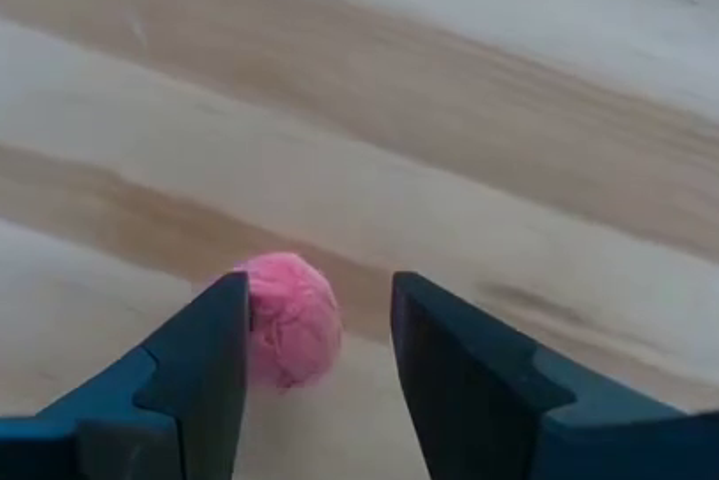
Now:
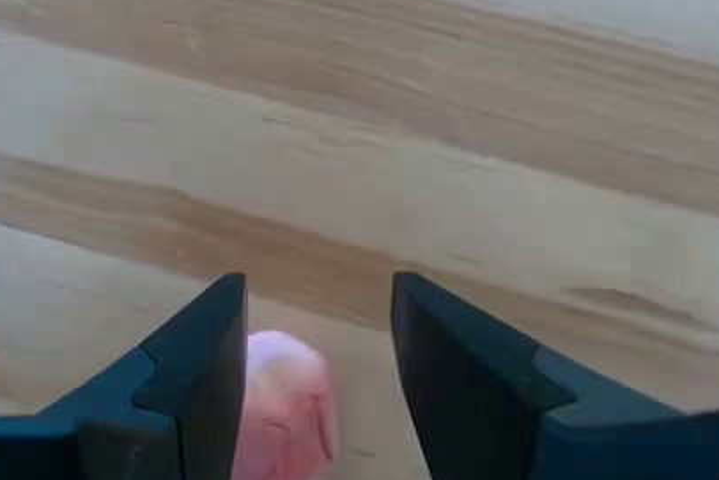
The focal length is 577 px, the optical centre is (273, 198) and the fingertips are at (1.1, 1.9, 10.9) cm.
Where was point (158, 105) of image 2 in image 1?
[98, 86]
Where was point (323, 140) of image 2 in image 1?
[258, 133]
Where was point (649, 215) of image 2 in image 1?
[549, 222]
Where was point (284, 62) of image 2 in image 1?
[227, 56]
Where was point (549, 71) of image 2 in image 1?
[471, 84]
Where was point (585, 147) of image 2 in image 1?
[498, 157]
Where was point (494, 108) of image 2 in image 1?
[419, 115]
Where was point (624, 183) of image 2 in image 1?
[530, 191]
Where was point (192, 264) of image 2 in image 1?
[121, 244]
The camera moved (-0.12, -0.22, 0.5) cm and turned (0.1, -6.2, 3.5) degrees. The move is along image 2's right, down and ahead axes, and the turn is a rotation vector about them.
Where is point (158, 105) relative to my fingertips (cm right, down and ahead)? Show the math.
Match in image 1: (98, 86)
Lens distortion: small
With the camera's turn undone = (98, 86) rotated by (-0.1, 6.2, -3.5) degrees = (158, 99)
Shift in y = 99 - 105 = -6 px, too small to triangulate
Depth: about 13.3 cm
Right of the camera = (x - centre x) * depth / focal length = (158 - 273) * 13.3 / 577 = -2.7 cm
Down from the camera = (y - centre y) * depth / focal length = (105 - 198) * 13.3 / 577 = -2.1 cm
Offset = (right, down, depth) - fingertips = (-2.7, -2.1, 13.3) - (1.1, 1.9, 10.9) = (-3.8, -4.0, 2.4) cm
Would the fingertips close on that exact spot? no
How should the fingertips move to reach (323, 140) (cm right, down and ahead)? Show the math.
Match in image 1: (258, 133)
Lens distortion: small
With the camera's turn undone = (258, 133) rotated by (-0.1, 6.2, -3.5) degrees = (317, 133)
Shift in y = 133 - 140 = -7 px, too small to triangulate
Depth: about 13.1 cm
Right of the camera = (x - centre x) * depth / focal length = (323 - 273) * 13.1 / 577 = 1.1 cm
Down from the camera = (y - centre y) * depth / focal length = (140 - 198) * 13.1 / 577 = -1.3 cm
Offset = (right, down, depth) - fingertips = (1.1, -1.3, 13.1) - (1.1, 1.9, 10.9) = (0.0, -3.2, 2.2) cm
Would the fingertips close on that exact spot? no
